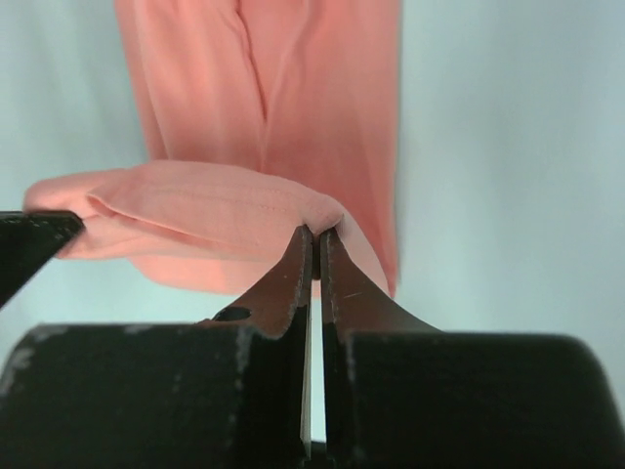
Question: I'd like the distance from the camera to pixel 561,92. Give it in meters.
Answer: Pixel 561,92 has a depth from the camera of 0.236 m.

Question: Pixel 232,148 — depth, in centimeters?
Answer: From the lens, pixel 232,148 is about 30.8 cm away.

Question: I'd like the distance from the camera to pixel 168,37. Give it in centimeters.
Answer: The estimated depth of pixel 168,37 from the camera is 30.6 cm.

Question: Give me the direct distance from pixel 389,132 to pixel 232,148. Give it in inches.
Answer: Taking depth into account, pixel 389,132 and pixel 232,148 are 5.1 in apart.

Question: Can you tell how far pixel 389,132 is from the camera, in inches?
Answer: The estimated depth of pixel 389,132 from the camera is 10.7 in.

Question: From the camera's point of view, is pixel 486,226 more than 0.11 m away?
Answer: yes

